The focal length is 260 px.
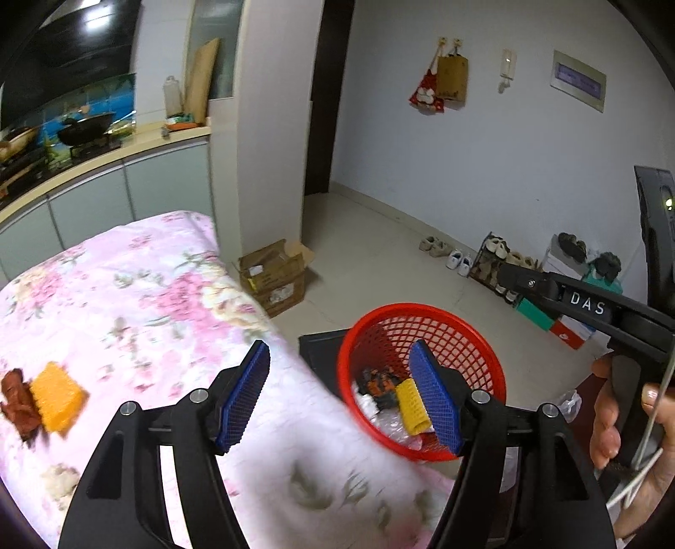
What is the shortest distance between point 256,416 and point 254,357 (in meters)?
0.12

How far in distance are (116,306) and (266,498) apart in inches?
10.74

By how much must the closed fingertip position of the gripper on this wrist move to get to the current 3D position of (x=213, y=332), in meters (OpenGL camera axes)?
(-0.124, -0.017, -0.106)

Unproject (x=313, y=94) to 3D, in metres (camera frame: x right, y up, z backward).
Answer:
(-0.192, 1.493, -1.693)

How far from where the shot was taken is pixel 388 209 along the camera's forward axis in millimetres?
2111

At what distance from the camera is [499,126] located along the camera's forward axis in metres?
1.21

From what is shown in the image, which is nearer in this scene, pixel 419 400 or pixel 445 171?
pixel 419 400

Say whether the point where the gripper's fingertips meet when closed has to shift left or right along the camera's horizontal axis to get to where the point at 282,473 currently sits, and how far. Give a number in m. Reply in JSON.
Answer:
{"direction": "left", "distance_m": 0.039}

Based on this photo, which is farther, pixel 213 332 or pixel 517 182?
pixel 517 182

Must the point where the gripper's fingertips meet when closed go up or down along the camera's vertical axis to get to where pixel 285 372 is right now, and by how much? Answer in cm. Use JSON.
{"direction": "down", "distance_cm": 4.8}

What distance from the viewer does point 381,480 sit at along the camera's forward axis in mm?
156

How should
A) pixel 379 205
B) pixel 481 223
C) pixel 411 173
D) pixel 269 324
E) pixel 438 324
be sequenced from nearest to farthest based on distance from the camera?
pixel 269 324 < pixel 438 324 < pixel 481 223 < pixel 411 173 < pixel 379 205

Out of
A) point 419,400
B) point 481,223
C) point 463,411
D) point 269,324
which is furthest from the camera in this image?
point 481,223

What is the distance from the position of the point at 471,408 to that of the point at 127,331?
30.8 cm

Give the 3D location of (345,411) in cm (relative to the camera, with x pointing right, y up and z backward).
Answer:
(0.7, -11.6, -21.2)

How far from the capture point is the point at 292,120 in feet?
2.78

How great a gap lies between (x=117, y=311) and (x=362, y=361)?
32.6 centimetres

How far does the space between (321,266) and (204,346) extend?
49.99 inches

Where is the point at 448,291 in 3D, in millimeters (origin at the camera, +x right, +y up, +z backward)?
(663, -61, -1452)

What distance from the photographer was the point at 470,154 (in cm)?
144.5

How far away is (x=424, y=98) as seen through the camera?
53.93 inches

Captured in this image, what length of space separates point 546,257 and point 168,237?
1758mm

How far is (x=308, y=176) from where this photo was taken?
2.19 metres

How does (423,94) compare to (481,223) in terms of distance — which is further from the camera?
(481,223)

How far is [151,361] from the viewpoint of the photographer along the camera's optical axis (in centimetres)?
19.6

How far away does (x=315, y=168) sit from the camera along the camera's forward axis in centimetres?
218.9

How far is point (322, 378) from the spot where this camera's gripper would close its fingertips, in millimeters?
327
